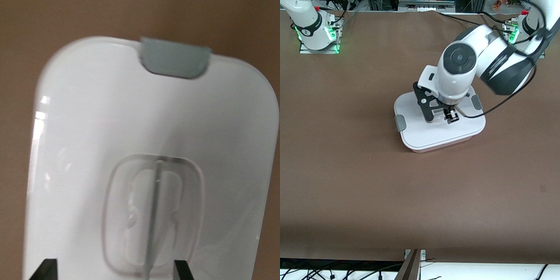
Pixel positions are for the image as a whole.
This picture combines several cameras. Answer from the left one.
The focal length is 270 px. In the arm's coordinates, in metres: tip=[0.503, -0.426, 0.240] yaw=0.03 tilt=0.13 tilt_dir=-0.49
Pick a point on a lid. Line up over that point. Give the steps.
Lid: pixel (88, 125)
Spot straight below the gripper: (108, 208)
Error right in the image ≈ -0.017 m
Error up in the image ≈ 0.090 m
Image right, in the arm's axes = (cos(yaw), sin(yaw)) = (cos(0.03), sin(0.03)) = (1.000, 0.030)
Image up, in the arm's axes = (-sin(yaw), cos(yaw)) = (-0.030, 1.000)
Move = error right · image right + error up · image up = -0.017 · (1.000, 0.030) + 0.090 · (-0.030, 1.000) = (-0.020, 0.089) m
Target = tip + move = (0.503, -0.426) + (-0.020, 0.089) = (0.483, -0.337) m
Length of the move = √((-0.020)² + 0.089²) = 0.091 m
Already lined up (within 0.02 m)? 0.091 ≥ 0.02, so no
